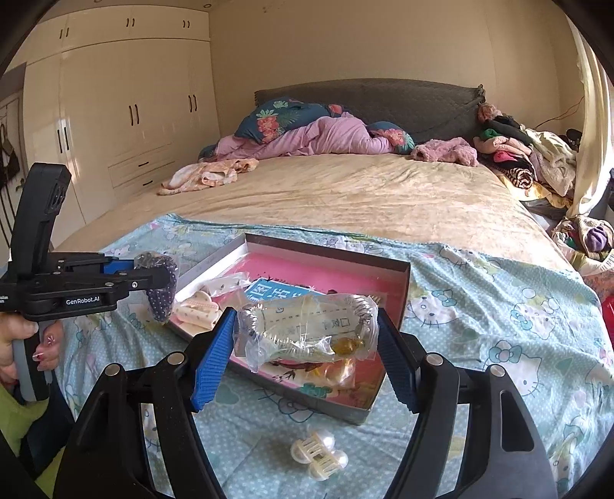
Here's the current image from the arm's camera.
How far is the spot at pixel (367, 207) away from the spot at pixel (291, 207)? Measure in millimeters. Looks like 203 mm.
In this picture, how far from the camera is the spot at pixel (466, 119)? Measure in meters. The depth is 1.317 m.
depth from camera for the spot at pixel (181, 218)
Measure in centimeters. The spot at pixel (181, 218) sits about 62.2 cm away.
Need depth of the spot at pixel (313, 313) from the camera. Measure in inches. Looks like 4.0 in.
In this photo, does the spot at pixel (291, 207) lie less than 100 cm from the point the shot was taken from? yep
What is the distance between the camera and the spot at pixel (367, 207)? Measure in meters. Estimated at 0.600 m.
